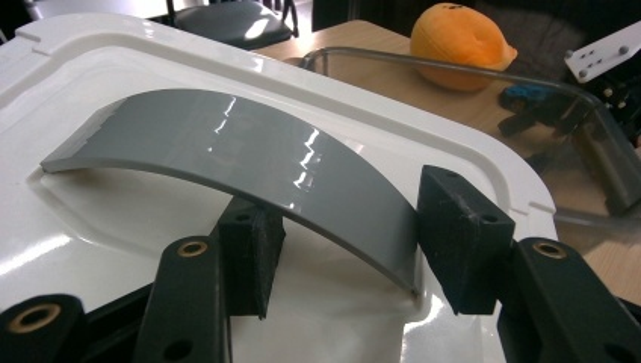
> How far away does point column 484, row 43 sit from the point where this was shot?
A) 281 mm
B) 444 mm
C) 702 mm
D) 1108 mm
B
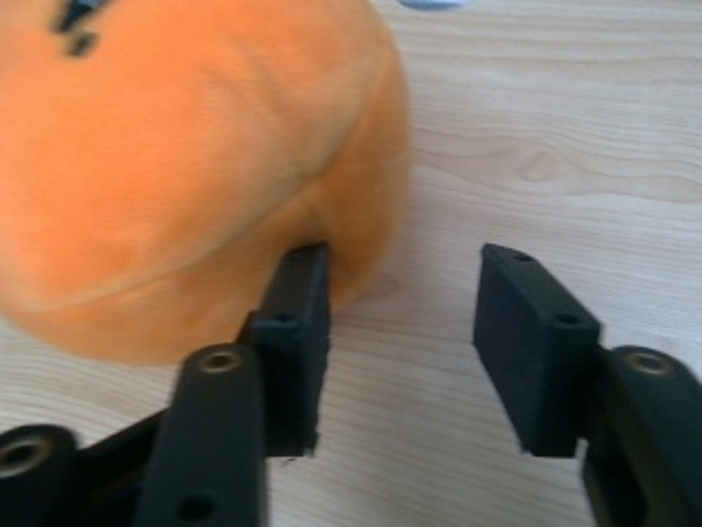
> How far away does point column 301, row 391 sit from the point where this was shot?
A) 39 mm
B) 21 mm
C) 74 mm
C
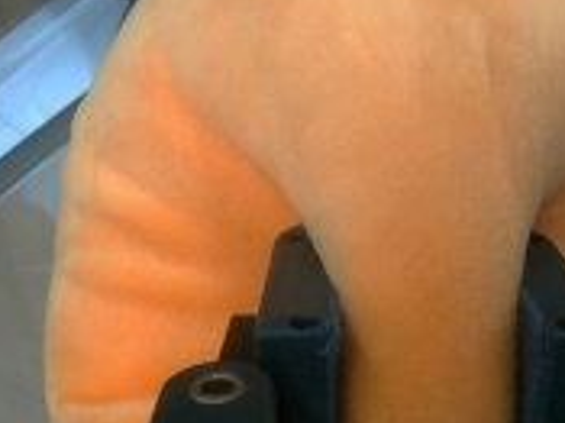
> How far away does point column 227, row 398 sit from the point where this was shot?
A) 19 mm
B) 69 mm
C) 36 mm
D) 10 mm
B
